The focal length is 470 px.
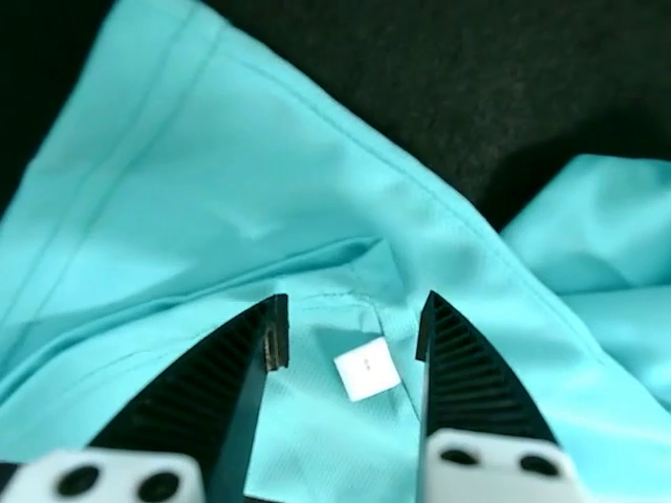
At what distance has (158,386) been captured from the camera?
93 mm

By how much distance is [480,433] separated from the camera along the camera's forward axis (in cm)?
8.2

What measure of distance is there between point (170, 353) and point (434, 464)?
0.346 ft

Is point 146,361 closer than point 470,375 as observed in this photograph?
No

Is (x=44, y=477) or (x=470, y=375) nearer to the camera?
(x=44, y=477)

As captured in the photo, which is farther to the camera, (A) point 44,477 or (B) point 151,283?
(B) point 151,283

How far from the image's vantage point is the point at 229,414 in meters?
0.090

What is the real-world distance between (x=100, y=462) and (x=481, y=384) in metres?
0.070

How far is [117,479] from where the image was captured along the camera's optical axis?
71mm

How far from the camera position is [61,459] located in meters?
0.073

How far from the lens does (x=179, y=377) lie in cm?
9.6

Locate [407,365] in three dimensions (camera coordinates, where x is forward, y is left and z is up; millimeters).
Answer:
(159, -24, -38)

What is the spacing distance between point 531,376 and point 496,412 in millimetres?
83

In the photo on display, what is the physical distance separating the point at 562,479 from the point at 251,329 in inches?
2.78

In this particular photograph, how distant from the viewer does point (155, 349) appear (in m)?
0.154

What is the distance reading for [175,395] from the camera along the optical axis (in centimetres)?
9.2

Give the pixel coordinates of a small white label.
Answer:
(366, 373)

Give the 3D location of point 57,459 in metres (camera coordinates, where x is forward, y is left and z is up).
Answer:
(0.073, 0.043, -0.032)
